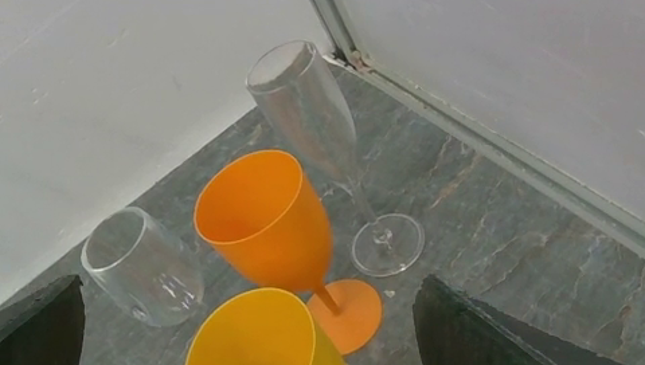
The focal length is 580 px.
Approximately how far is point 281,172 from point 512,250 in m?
0.200

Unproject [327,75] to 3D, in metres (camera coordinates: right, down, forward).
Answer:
(0.002, -0.071, 0.400)

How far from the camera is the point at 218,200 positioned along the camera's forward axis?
413 millimetres

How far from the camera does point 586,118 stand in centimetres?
46.7

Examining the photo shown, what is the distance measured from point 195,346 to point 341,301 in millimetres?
202

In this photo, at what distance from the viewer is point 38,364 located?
0.353 feet

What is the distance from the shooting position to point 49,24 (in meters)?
0.643

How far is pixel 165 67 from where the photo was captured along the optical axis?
730 mm

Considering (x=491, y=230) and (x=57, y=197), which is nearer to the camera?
(x=491, y=230)

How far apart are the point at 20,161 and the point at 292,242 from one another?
485 mm

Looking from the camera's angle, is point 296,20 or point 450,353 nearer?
point 450,353

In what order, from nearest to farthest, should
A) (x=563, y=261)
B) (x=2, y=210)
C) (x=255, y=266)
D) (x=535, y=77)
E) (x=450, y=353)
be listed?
(x=450, y=353) < (x=255, y=266) < (x=563, y=261) < (x=535, y=77) < (x=2, y=210)

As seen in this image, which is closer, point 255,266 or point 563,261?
point 255,266

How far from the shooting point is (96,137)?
72.8 centimetres

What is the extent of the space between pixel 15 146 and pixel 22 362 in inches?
26.50

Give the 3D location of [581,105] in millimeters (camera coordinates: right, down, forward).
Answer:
(191, -57, 462)

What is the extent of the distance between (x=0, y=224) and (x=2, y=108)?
16.3 cm

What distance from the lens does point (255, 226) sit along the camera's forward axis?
0.421 metres

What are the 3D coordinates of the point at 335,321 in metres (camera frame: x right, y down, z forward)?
(0.010, 0.119, 0.493)

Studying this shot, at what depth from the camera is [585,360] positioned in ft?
0.309

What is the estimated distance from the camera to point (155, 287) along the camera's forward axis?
0.405 meters

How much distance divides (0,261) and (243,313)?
56.8 cm

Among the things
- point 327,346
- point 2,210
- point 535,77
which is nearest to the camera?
point 327,346
